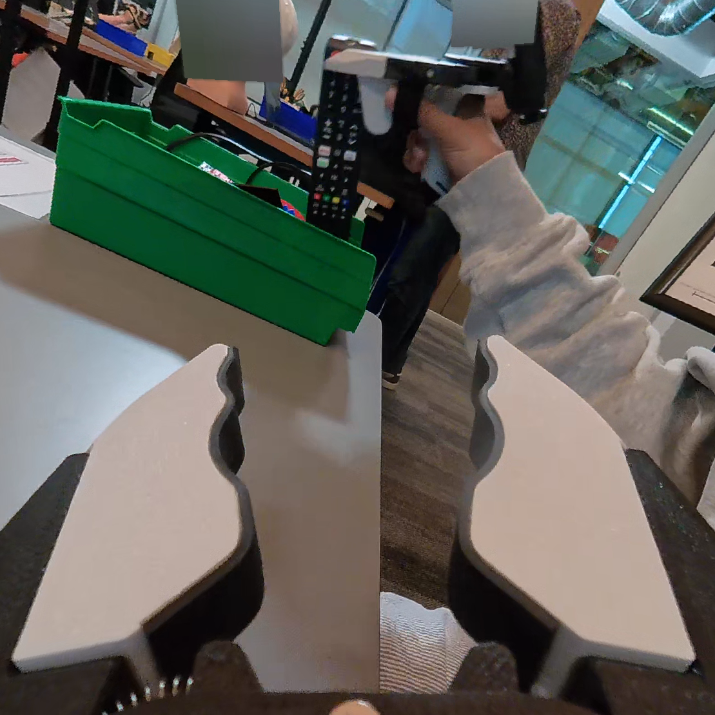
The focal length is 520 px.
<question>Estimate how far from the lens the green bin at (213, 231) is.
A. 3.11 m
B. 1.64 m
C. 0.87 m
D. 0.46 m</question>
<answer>D.</answer>
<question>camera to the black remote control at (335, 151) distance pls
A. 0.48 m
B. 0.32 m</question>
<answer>A.</answer>
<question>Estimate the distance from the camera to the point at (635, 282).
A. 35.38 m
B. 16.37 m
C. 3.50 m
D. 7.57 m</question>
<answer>C.</answer>
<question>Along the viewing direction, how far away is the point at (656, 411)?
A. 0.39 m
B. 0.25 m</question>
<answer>A.</answer>
